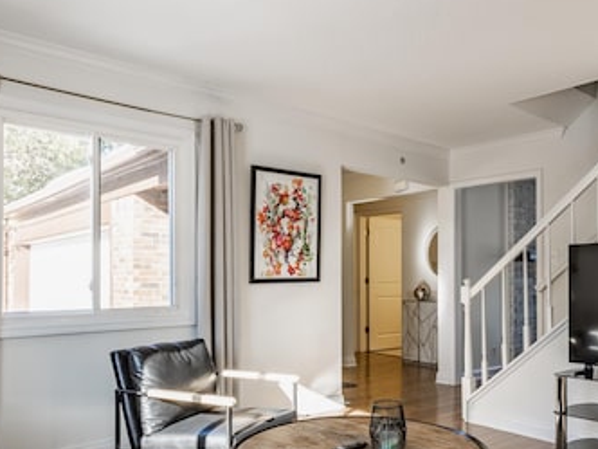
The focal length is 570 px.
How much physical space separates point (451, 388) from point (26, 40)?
4.62m

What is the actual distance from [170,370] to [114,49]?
1917 mm

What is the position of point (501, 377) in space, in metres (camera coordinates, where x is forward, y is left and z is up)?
(4.09, -1.52, -1.15)

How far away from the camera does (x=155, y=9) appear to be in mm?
3052

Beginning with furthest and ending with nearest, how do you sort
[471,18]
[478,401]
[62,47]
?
[478,401] > [62,47] > [471,18]

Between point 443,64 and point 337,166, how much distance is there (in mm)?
1528

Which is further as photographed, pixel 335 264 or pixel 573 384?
pixel 335 264

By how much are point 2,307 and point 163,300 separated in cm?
96

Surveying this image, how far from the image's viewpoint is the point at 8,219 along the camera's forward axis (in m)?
3.45

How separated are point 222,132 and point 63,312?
1580 millimetres

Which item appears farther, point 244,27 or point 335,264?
point 335,264

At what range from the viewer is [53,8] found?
3072mm

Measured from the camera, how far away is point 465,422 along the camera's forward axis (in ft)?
14.0

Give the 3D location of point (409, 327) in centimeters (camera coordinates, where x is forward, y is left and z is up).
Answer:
(744, -149, -137)

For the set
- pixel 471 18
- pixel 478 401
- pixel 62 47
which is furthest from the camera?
pixel 478 401

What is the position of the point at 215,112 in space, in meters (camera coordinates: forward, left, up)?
(4.25, 0.58, 0.79)

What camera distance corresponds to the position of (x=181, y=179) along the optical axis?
160 inches

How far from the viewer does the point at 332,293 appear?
487cm

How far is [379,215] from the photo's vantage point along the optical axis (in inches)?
318

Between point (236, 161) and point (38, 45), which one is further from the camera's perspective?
point (236, 161)

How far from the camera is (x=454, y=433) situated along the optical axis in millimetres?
2267

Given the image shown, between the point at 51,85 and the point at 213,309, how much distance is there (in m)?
1.67

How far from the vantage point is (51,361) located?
3454 mm
